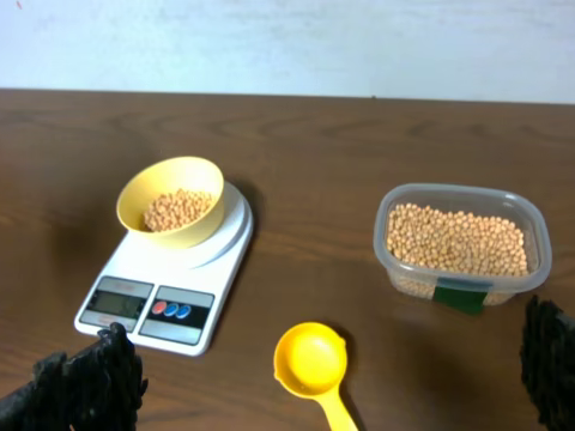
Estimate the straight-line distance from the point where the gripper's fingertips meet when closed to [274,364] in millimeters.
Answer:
268

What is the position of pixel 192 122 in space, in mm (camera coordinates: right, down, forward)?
(-162, -160, 681)

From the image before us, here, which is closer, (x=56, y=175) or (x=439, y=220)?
(x=439, y=220)

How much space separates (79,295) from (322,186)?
324 millimetres

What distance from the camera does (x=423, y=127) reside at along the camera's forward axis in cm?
58.9

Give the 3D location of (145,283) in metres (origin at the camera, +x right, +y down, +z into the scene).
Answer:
(-0.154, 0.074, 0.438)

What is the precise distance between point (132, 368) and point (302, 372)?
0.956 ft

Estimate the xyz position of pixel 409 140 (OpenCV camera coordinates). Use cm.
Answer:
(18.3, -11.2, 57.2)

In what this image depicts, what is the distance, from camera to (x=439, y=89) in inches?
24.31

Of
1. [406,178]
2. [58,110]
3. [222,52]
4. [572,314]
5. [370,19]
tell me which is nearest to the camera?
[572,314]

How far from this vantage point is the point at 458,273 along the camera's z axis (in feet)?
1.085

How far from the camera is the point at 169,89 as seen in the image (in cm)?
75.6

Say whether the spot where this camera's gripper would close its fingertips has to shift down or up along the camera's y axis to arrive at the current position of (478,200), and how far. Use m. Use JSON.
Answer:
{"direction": "up", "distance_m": 0.050}

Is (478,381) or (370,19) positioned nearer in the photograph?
(478,381)

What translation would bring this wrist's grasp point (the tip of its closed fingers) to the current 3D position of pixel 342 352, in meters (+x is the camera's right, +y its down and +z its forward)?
(0.043, 0.089, 0.252)

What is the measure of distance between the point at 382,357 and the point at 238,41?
1.756 feet

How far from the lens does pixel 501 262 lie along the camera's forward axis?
362 mm

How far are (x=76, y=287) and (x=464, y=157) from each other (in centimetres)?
52.9

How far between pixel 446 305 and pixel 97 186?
1.674 feet

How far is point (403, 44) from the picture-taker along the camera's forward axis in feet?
1.905

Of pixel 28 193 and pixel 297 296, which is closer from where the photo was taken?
pixel 297 296

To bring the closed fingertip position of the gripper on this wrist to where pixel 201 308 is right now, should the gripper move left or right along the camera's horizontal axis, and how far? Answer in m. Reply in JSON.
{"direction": "left", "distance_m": 0.094}

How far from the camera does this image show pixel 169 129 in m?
0.676

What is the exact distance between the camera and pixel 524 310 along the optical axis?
0.371 metres

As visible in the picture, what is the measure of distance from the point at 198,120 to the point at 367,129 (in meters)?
0.292

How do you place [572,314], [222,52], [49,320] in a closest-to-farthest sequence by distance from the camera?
1. [572,314]
2. [49,320]
3. [222,52]

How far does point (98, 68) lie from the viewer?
76.0 centimetres
